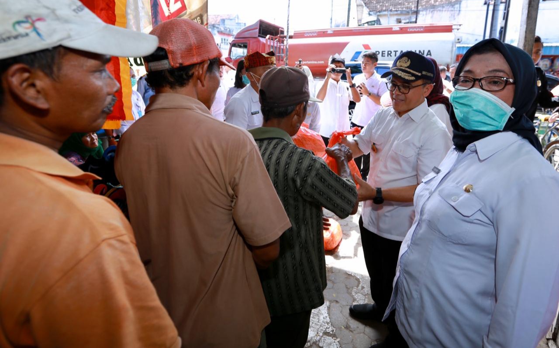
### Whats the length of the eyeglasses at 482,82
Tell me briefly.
I'd say 0.150 m.

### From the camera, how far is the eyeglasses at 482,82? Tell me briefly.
Depth: 0.924 m.

